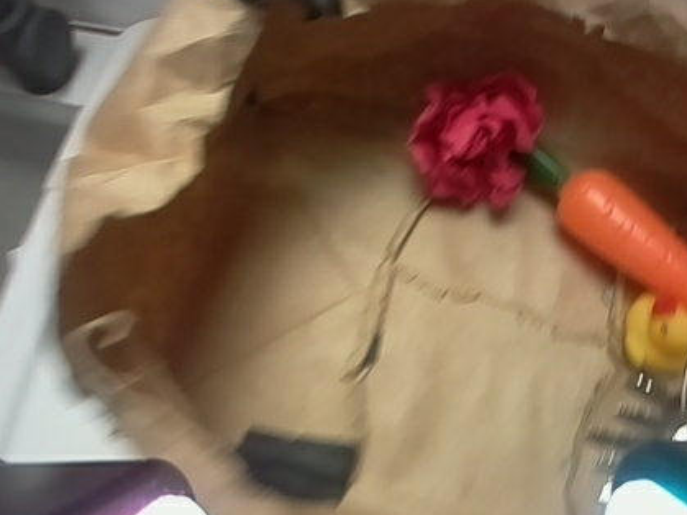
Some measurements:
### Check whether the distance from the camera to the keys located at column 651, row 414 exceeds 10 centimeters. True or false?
true

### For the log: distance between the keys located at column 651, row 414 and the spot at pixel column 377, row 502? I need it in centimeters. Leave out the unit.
12.3

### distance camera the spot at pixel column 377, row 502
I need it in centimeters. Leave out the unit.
21.4

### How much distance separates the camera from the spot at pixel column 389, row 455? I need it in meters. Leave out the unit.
0.221

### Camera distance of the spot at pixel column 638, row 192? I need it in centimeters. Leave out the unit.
24.5

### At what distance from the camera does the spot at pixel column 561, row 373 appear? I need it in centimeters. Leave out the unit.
22.9

